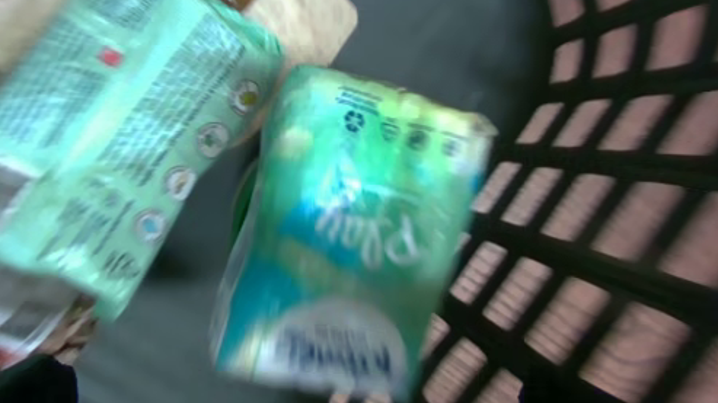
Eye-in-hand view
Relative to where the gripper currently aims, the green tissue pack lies 1 centimetre to the right and 2 centimetres up.
